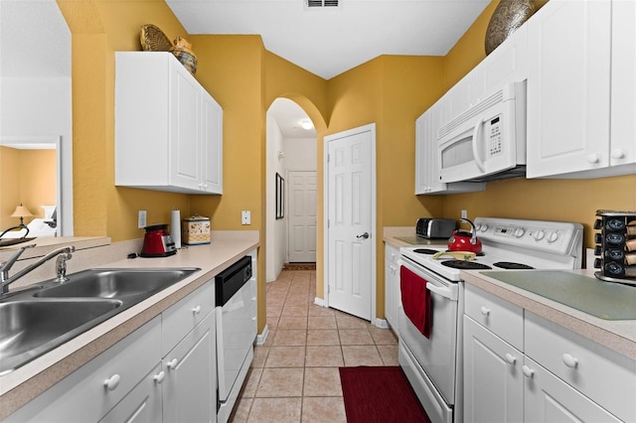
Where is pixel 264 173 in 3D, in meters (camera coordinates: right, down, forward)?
(-0.51, -0.37, 2.71)

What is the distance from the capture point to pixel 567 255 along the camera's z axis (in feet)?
4.45

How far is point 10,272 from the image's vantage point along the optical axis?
1.05 m

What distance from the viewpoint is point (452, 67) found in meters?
2.75

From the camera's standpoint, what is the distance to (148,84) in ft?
5.32

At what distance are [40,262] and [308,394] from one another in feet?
5.37

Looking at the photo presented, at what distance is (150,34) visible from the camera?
73.1 inches

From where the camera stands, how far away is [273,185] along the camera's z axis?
4805 mm

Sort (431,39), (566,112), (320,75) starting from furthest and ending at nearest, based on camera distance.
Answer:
(320,75), (431,39), (566,112)

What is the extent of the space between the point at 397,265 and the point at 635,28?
1.89 meters

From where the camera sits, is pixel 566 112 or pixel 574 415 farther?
pixel 566 112

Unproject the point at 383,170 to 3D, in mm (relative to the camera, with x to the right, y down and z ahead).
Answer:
(670, -424, 2902)

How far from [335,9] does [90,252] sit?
2383mm

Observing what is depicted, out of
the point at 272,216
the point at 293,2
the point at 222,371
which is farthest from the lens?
the point at 272,216

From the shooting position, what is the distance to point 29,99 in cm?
257

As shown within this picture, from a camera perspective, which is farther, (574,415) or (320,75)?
(320,75)

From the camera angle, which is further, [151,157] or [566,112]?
[151,157]

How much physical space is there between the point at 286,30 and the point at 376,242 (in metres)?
2.17

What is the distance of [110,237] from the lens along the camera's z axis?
157 centimetres

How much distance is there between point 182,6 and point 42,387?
8.56ft

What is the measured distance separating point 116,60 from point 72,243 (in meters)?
1.06

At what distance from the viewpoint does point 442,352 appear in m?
1.47

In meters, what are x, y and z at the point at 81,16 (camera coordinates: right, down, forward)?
(-1.25, -1.04, 1.50)
